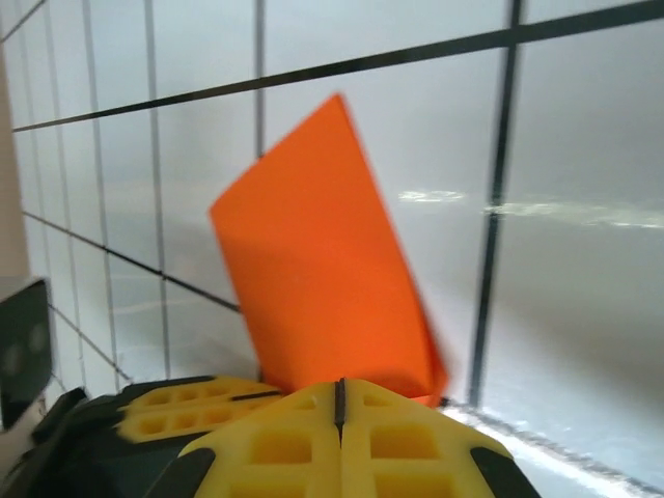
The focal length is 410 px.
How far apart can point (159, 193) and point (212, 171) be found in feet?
0.204

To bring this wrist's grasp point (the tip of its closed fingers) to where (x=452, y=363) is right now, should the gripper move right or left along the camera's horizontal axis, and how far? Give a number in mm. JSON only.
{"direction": "right", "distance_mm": 33}

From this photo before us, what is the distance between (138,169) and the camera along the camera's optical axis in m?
0.257

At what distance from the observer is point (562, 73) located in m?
0.090

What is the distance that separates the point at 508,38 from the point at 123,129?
245 mm

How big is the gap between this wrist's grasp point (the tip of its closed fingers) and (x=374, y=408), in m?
0.018

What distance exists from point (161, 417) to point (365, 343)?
0.084 metres

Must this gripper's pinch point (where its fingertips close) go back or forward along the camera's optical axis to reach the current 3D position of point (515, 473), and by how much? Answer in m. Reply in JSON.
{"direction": "back", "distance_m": 0.037}

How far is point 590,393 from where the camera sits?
0.095 m

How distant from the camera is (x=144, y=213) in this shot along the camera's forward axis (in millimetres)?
258

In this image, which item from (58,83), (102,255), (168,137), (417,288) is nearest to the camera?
(417,288)

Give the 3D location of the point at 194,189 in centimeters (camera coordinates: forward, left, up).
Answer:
(21.0, 7.0, 3.3)

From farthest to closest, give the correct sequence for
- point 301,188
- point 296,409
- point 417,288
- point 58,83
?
point 58,83
point 301,188
point 417,288
point 296,409

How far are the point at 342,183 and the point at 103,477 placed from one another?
0.414ft

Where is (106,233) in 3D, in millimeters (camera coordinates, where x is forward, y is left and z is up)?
(314, 174, 15)

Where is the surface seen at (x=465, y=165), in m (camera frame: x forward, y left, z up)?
(0.109, -0.036, 0.023)

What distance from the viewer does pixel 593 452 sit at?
0.096 meters

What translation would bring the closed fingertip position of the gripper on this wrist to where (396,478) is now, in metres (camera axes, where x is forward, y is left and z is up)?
(-0.036, -0.007, 0.003)

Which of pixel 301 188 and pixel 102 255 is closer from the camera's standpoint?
pixel 301 188

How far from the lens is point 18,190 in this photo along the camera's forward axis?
0.528 meters

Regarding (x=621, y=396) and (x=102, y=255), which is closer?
(x=621, y=396)

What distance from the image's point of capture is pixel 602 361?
92 millimetres

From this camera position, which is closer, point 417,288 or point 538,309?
point 538,309

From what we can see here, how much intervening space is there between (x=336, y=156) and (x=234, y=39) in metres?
0.077

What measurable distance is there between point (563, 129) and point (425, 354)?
0.072m

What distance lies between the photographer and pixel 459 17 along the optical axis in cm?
10.5

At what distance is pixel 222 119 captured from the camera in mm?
185
